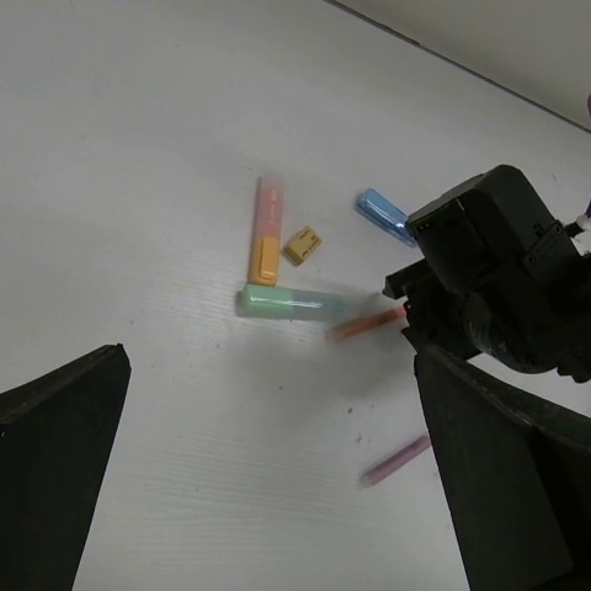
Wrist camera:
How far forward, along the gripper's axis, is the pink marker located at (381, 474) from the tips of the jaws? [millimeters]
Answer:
Approximately 69 millimeters.
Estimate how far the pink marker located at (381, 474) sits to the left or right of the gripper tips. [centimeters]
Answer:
Around 8.7 centimeters to the right.
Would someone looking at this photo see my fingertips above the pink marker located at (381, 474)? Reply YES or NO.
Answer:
YES.
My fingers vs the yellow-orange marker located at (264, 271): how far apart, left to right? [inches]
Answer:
0.7 inches to the left to line up with the yellow-orange marker located at (264, 271).
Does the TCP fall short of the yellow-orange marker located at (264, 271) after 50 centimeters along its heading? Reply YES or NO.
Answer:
NO
